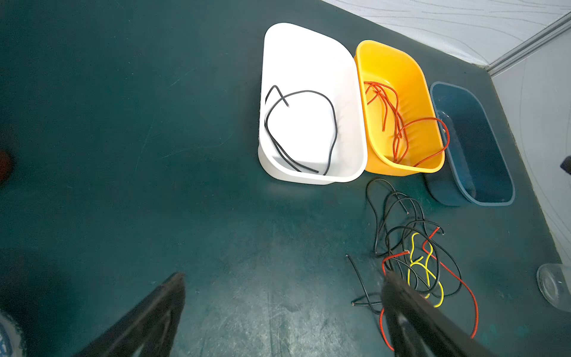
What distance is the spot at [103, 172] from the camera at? About 0.242 m.
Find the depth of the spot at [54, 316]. About 0.194 m.
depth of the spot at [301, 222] About 0.302 m.
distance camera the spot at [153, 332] About 0.074 m.
